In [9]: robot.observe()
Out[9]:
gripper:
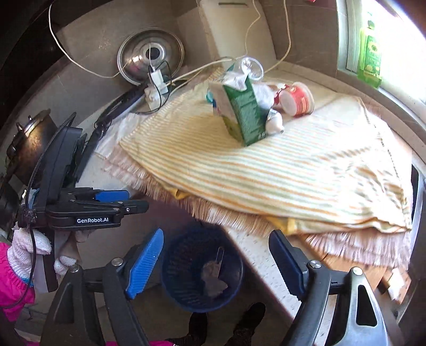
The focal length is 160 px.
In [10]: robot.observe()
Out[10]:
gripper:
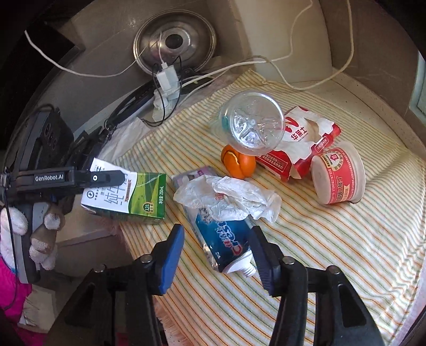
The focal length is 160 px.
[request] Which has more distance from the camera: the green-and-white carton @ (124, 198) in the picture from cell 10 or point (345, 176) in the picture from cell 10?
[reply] the green-and-white carton @ (124, 198) in the picture from cell 10
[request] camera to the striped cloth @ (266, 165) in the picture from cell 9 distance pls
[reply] 0.214 metres
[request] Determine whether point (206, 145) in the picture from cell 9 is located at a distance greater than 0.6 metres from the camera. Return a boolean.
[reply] false
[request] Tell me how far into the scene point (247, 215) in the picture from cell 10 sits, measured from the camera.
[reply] 0.160 metres
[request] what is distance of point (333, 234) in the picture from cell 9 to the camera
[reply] 0.145 metres
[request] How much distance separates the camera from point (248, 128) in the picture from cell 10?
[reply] 0.118 metres
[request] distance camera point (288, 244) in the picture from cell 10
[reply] 0.152 metres
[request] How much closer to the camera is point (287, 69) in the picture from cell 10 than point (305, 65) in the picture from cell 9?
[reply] 0.107 metres
